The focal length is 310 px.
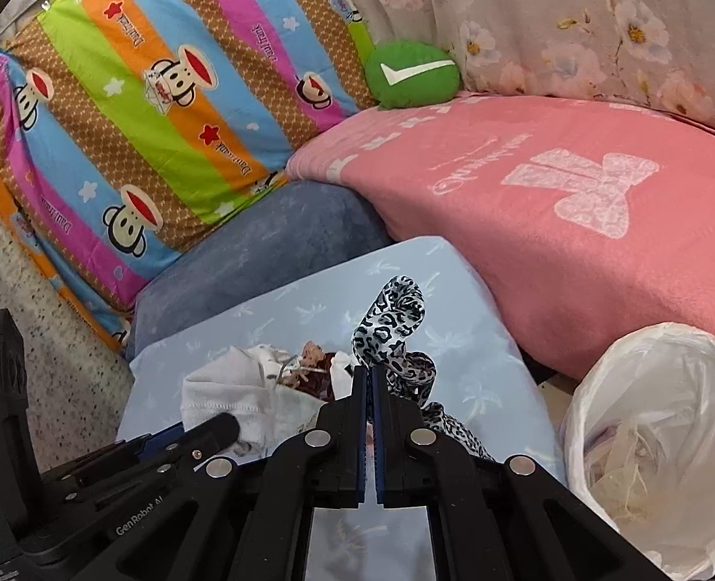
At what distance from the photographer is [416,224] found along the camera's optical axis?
0.58m

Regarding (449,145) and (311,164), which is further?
(311,164)

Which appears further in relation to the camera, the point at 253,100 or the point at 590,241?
the point at 253,100

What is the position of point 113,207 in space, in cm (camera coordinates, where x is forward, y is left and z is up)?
(70.7, 73.0, 25.3)

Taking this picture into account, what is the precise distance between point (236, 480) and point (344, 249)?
0.74 m

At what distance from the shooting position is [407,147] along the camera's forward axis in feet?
2.24

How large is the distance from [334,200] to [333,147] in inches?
9.94

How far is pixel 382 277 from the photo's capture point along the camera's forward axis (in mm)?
444

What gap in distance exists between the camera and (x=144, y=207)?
776mm

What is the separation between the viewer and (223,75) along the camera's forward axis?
0.73 meters

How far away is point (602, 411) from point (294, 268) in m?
0.67

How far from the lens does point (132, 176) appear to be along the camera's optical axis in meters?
0.71

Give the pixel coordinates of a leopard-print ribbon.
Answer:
(394, 325)

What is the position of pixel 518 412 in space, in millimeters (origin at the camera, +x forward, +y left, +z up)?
(237, -141, -107)

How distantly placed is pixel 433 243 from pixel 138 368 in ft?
2.15

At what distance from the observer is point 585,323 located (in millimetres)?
319

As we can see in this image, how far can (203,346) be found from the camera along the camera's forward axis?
0.50 meters

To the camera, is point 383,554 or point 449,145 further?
point 449,145
